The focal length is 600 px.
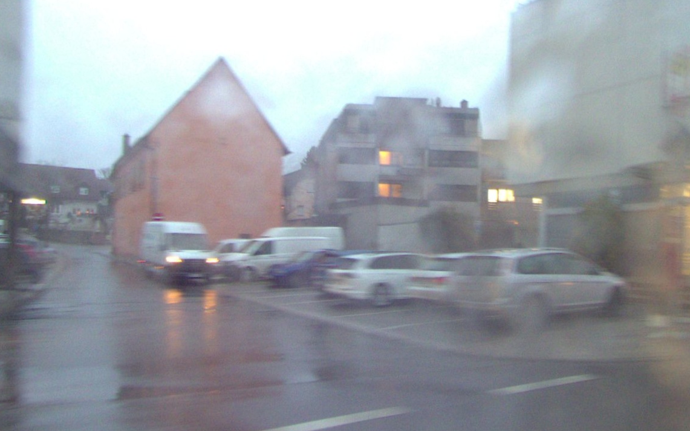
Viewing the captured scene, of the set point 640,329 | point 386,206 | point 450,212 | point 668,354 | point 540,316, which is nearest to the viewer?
point 668,354

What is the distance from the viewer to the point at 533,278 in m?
11.9

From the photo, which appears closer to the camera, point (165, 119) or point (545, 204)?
point (545, 204)

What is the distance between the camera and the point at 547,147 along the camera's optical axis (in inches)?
951

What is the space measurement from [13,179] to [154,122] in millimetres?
19385

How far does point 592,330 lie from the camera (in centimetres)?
1026

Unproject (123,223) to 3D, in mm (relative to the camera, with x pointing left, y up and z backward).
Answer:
(15986, -587, -42694)

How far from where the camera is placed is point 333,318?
43.7 feet

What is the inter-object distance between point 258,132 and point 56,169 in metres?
22.0

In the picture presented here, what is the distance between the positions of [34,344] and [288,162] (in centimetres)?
3595

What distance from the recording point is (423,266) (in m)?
14.7

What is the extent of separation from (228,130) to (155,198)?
6.09 metres

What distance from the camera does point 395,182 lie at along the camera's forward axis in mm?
53825

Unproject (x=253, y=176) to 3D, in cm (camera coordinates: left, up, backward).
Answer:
(575, 237, -3761)

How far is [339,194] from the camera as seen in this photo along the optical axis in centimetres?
5197

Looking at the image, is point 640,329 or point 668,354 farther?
point 640,329

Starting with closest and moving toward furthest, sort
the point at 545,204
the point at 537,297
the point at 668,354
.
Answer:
the point at 668,354 < the point at 537,297 < the point at 545,204

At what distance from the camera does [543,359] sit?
8.51 metres

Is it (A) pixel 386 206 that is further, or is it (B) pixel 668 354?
(A) pixel 386 206

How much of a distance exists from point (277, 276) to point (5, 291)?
10019 mm

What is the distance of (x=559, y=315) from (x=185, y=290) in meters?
16.1

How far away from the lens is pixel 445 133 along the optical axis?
52.6m

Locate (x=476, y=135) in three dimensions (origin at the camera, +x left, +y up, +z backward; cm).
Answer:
(-1152, 669, -5269)
